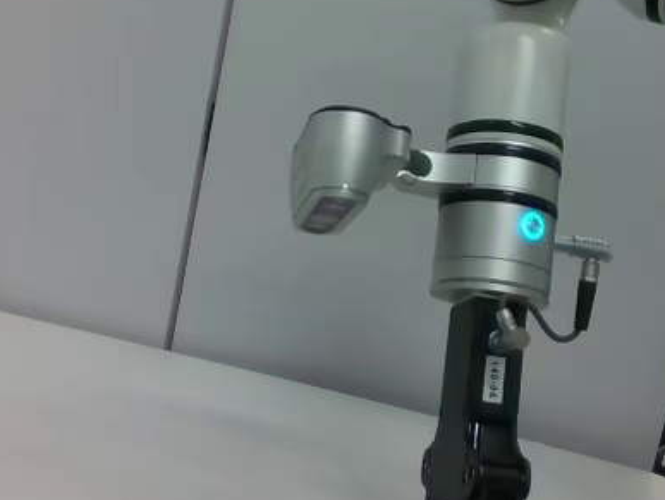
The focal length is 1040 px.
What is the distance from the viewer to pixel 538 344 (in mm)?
814

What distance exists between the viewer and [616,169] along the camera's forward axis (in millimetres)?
783

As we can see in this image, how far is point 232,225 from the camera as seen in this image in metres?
0.83

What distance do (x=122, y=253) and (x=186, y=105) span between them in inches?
5.22

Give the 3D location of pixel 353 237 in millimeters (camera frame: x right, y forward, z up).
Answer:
(16, 820, 9)

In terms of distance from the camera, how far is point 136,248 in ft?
2.78

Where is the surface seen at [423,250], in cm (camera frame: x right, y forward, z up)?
(7.1, 81.4, 0.0)

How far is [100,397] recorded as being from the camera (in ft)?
2.36

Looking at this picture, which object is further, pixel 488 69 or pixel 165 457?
pixel 165 457

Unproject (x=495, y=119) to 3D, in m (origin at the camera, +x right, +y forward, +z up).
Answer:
(0.078, 0.499, 0.063)

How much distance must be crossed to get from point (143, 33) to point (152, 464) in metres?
0.35

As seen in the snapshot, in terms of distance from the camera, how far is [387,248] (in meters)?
0.82

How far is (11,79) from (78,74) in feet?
0.19

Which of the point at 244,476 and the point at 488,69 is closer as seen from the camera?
the point at 488,69

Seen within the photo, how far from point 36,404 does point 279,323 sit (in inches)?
8.60

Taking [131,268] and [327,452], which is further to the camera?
[131,268]

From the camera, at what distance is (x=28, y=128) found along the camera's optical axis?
2.765 ft

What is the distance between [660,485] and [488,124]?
0.39 metres

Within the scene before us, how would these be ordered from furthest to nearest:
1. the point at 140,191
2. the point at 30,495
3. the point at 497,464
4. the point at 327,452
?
the point at 140,191 → the point at 327,452 → the point at 30,495 → the point at 497,464

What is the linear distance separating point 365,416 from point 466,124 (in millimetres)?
335

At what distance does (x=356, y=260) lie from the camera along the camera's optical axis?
823 mm

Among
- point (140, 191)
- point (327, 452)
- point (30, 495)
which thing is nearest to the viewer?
point (30, 495)

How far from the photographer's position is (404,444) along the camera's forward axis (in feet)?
2.46
